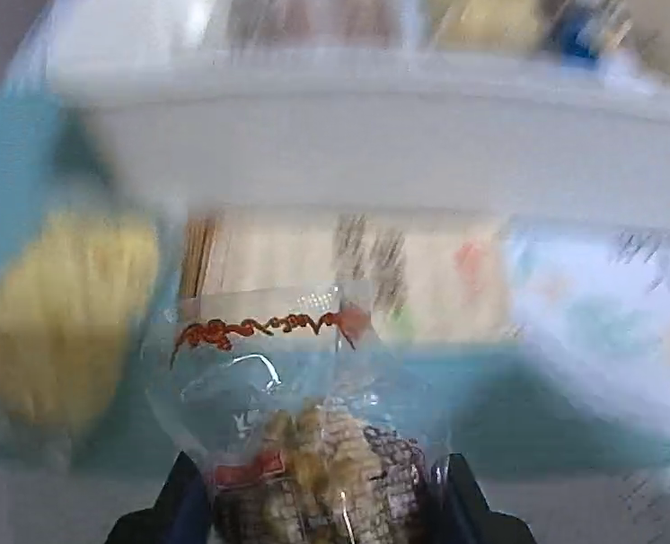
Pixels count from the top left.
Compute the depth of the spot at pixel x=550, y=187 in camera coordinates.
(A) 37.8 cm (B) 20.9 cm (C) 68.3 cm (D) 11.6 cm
(B) 20.9 cm
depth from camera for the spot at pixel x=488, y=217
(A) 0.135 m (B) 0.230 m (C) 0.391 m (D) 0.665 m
(B) 0.230 m
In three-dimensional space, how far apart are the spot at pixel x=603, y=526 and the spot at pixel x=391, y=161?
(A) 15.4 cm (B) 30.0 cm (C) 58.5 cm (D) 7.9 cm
(A) 15.4 cm
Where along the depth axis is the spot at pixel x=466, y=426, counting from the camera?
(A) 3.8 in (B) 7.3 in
(B) 7.3 in
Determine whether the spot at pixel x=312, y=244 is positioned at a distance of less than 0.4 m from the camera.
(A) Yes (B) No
(A) Yes
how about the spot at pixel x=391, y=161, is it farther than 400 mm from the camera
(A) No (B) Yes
(A) No
